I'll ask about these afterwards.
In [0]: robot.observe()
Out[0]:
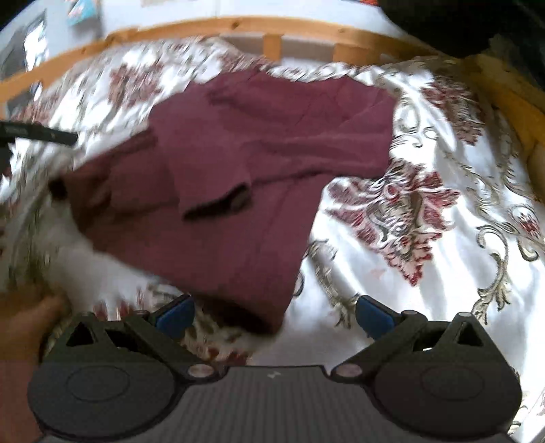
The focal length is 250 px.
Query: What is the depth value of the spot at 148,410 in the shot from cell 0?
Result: Roughly 3.8 centimeters
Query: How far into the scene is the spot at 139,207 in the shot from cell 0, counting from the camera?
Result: Roughly 24.7 centimeters
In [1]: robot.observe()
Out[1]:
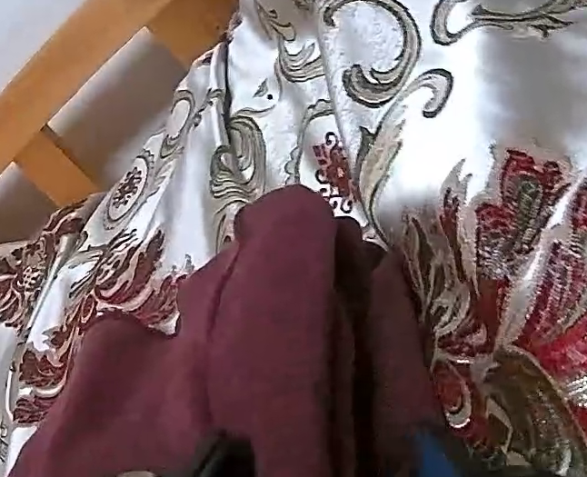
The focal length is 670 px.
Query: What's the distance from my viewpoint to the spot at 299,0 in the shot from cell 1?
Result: Roughly 34.7 centimeters
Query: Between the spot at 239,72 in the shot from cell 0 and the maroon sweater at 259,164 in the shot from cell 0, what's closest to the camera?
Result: The maroon sweater at 259,164 in the shot from cell 0
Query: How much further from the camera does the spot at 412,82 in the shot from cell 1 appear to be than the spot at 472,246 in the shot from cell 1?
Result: Roughly 10.9 centimeters
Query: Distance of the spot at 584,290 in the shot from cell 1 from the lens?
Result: Roughly 11.4 centimeters
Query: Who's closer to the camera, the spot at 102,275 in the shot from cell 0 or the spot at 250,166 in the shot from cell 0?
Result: The spot at 102,275 in the shot from cell 0
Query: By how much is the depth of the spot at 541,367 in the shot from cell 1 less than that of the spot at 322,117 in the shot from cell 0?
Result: 26.4 centimeters
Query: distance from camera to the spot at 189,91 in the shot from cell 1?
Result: Roughly 53.4 centimeters
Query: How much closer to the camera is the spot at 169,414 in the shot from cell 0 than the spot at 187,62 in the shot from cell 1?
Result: 55.2 centimeters
